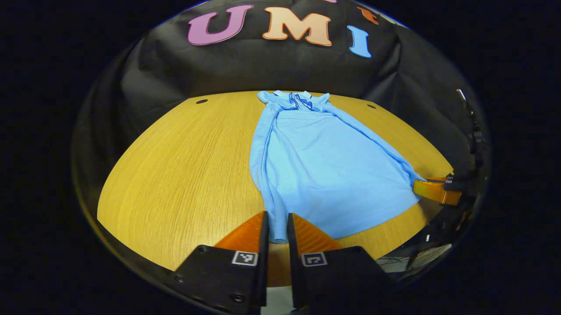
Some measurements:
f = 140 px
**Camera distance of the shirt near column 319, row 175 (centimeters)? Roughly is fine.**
I'd say 20 cm.

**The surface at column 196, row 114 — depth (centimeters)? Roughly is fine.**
I'd estimate 37 cm.

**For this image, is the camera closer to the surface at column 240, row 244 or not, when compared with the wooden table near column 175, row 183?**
yes

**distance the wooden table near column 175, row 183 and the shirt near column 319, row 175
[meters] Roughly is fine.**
Close to 0.22 m.

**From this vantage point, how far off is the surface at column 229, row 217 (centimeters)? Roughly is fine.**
About 14 cm.

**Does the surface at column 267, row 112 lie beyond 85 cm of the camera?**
no

